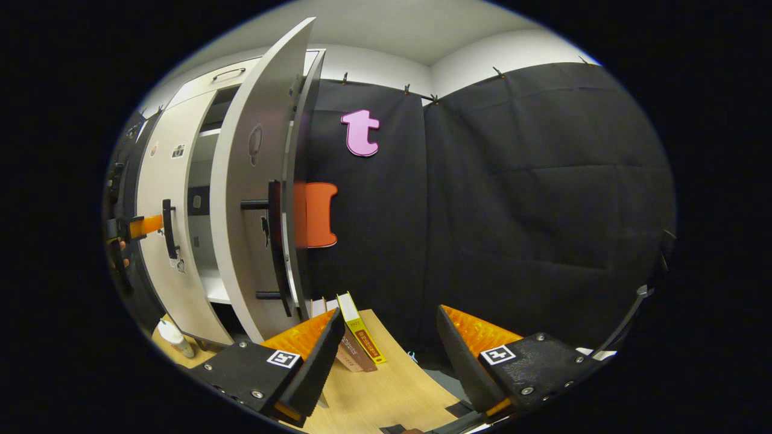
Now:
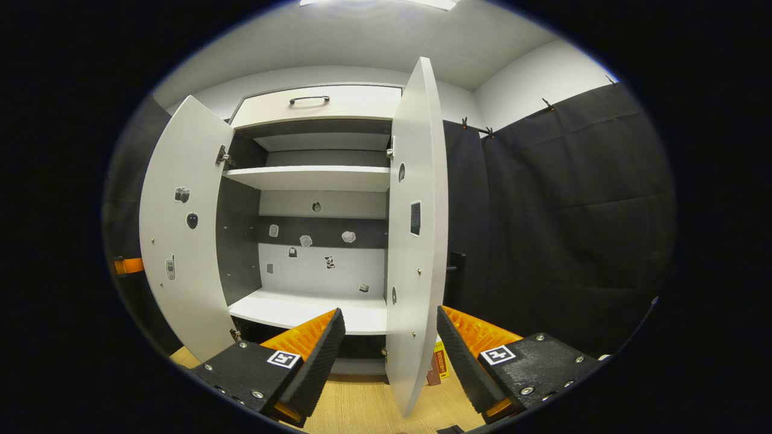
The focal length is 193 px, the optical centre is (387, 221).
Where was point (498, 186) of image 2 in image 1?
[437, 151]
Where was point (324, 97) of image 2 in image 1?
[241, 69]
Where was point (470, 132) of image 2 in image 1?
[411, 98]
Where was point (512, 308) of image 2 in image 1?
[456, 279]
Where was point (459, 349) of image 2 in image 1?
on the gripper
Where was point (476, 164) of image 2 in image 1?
[414, 129]
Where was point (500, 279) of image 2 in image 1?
[440, 248]
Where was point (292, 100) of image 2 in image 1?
[215, 76]
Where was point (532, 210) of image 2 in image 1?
[473, 175]
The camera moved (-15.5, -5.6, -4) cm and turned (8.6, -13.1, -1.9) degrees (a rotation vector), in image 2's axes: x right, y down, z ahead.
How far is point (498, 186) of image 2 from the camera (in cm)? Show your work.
In image 1: (437, 151)
Lens distortion: too large to triangulate
Depth ≈ 113.0 cm
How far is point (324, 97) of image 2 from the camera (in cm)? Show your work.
In image 1: (241, 69)
Lens distortion: too large to triangulate
Depth ≈ 45.6 cm
